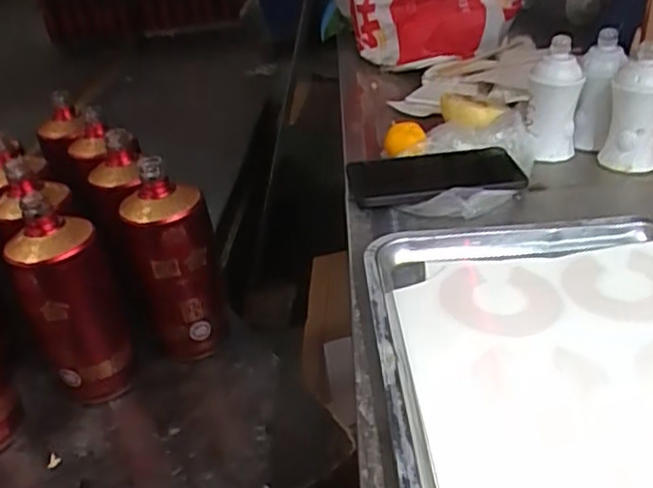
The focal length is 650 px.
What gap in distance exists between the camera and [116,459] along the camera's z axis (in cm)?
57.9

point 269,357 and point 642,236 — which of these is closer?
point 642,236

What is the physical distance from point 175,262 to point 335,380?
0.72 m

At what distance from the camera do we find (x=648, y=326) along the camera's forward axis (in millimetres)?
439

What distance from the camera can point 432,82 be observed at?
2.911ft

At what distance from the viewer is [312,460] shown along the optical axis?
21.19 inches

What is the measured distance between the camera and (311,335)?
1333 mm

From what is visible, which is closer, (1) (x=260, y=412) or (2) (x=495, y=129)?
(1) (x=260, y=412)

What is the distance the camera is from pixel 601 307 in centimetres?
46.1

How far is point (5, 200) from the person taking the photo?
65.3 cm

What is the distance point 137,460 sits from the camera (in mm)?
573

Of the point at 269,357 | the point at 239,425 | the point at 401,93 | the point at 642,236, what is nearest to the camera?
the point at 642,236

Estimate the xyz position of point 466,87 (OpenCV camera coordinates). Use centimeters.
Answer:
(19.3, -21.5, 90.1)

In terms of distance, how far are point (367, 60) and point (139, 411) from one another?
67.4cm

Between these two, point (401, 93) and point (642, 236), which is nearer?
point (642, 236)

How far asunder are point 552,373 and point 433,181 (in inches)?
10.89

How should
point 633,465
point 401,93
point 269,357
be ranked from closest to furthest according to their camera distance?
point 633,465 < point 269,357 < point 401,93

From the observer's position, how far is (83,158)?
2.582 feet

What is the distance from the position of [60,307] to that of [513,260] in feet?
1.26

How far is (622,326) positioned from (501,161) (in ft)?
0.88

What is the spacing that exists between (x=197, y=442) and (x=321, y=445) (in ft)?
0.38

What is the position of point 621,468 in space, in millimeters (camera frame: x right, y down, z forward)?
(179, 136, 391)

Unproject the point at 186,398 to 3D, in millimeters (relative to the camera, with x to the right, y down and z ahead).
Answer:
(-137, 152, 638)
